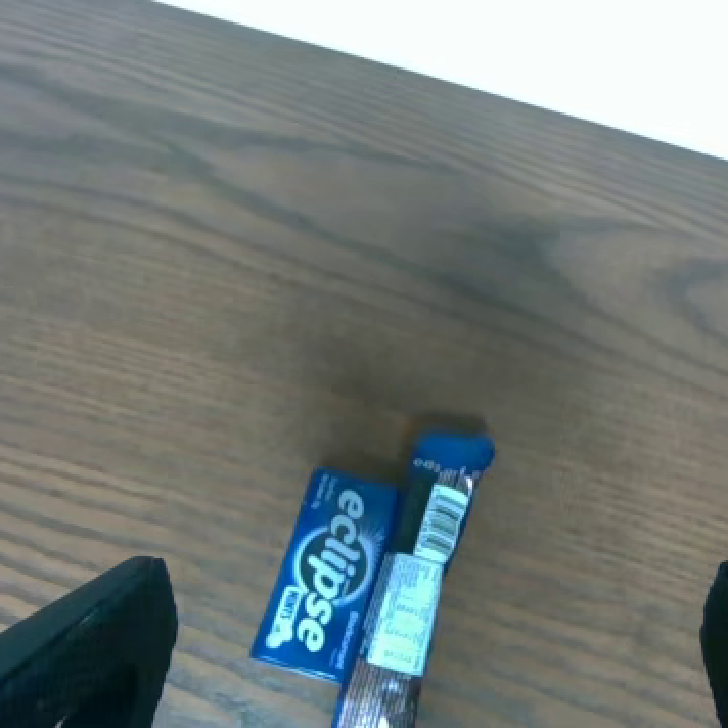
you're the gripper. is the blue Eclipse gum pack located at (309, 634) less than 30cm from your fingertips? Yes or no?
yes
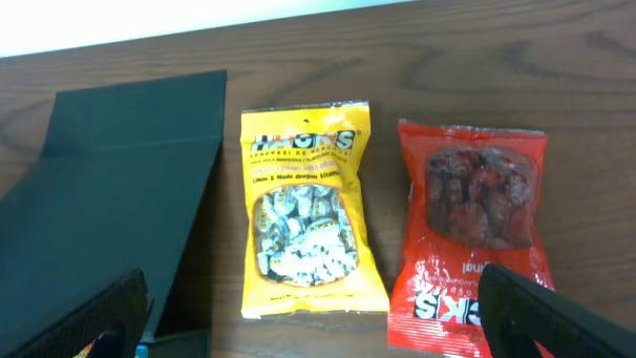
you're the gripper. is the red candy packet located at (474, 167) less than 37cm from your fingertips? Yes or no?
yes
